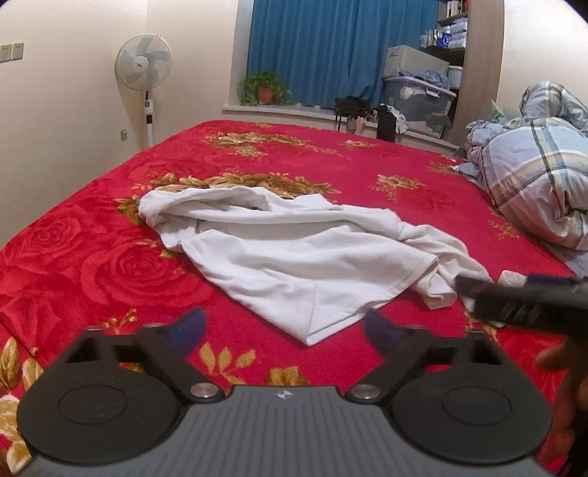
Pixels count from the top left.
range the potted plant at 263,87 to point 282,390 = 249 centimetres.
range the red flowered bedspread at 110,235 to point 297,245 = 33 centimetres.
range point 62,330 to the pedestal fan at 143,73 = 195 centimetres.
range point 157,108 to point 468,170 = 221 centimetres.
